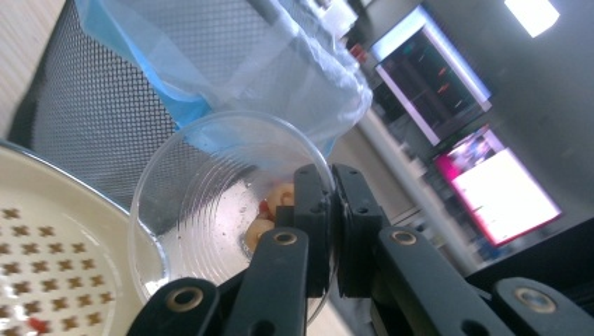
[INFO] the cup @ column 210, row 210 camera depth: 15.2 cm
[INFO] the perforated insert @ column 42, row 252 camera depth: 16.3 cm
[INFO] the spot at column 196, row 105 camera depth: 16.8 cm
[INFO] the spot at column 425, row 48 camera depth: 169.2 cm
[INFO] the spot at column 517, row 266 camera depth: 93.6 cm
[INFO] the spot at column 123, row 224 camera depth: 18.4 cm
